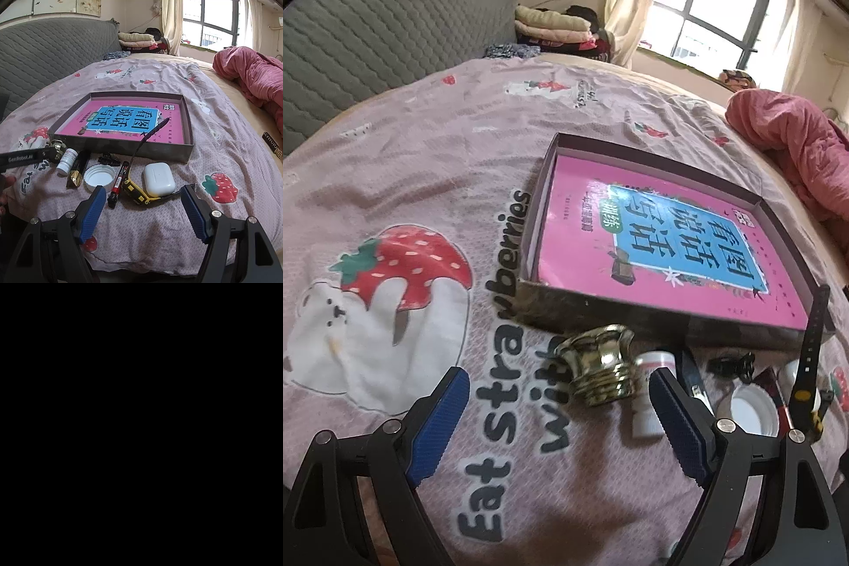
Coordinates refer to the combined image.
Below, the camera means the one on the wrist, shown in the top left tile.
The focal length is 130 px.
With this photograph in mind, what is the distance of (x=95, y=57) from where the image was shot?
1.111 meters

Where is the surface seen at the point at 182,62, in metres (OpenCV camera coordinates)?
(0.395, -0.786, 1.104)

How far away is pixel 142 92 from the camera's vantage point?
1.280ft

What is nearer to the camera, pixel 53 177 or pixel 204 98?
pixel 53 177

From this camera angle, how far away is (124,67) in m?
0.771

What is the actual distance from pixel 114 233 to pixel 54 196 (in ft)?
0.395

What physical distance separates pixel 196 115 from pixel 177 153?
17.4cm

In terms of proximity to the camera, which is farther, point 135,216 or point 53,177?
point 53,177

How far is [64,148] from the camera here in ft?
0.773

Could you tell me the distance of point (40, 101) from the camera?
45.9 centimetres

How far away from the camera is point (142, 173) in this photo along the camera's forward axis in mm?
220

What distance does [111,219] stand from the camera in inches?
6.12

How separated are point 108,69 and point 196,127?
71.9cm

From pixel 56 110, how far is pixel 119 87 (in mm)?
260

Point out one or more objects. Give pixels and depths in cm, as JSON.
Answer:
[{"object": "pink book", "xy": [124, 121], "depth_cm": 31.5}, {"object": "white earbud case", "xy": [159, 179], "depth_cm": 19.1}, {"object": "shallow box", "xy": [124, 147], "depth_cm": 22.7}]

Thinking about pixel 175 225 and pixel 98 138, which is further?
pixel 98 138

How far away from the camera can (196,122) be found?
1.034 ft

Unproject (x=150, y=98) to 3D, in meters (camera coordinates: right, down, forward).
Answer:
(0.027, -0.133, 0.394)
